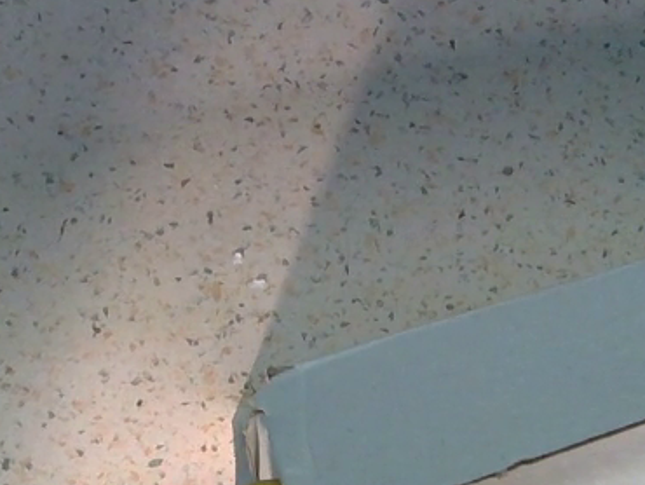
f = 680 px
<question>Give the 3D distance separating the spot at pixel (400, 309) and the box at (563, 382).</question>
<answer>Approx. 13.8 cm</answer>
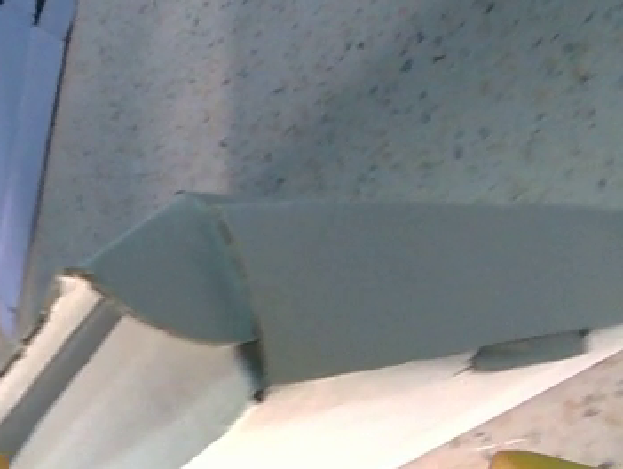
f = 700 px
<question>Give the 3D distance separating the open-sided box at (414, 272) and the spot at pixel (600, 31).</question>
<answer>Approx. 10.8 cm</answer>
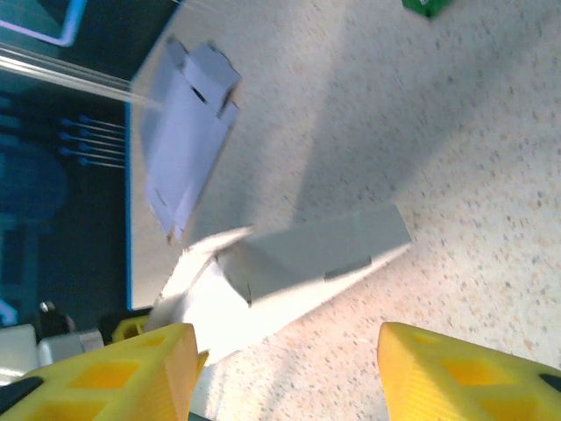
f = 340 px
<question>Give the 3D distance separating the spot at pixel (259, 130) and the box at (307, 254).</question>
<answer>Approx. 27.9 cm</answer>
